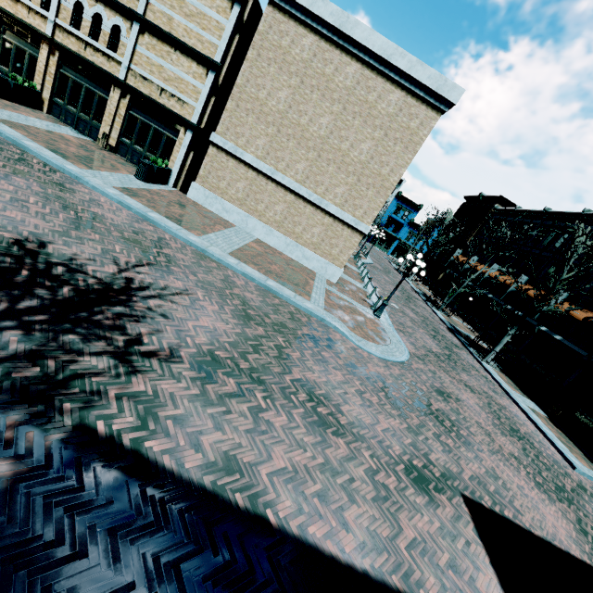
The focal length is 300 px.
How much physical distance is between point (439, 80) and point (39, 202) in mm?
15692

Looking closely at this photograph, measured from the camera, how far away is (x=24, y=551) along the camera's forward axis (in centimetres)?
263

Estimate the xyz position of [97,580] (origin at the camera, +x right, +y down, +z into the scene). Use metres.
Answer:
(-1.82, 2.60, 2.71)

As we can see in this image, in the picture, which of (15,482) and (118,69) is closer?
(15,482)

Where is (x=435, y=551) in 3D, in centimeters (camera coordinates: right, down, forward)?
(228, 421, 489)

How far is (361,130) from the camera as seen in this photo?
14156 millimetres

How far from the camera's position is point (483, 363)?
60.9 ft

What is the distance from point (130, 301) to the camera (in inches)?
248

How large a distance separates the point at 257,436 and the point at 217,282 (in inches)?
214

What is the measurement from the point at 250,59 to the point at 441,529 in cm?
1805

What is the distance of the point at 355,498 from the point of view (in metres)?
4.96

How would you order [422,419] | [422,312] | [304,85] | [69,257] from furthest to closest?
[422,312] → [304,85] → [422,419] → [69,257]

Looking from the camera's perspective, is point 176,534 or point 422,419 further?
point 422,419

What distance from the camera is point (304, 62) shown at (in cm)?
1359

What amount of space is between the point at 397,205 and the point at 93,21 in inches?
2115

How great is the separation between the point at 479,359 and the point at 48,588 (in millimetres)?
21788

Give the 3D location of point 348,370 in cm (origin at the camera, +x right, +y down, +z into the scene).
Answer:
(155, 219, 880)

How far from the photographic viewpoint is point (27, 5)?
1412 centimetres

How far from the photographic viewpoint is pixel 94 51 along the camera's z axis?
14.4 meters

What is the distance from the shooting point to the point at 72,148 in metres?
12.8

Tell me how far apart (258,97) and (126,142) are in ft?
24.4

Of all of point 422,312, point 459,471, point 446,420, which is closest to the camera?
point 459,471

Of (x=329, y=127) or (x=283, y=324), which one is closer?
(x=283, y=324)
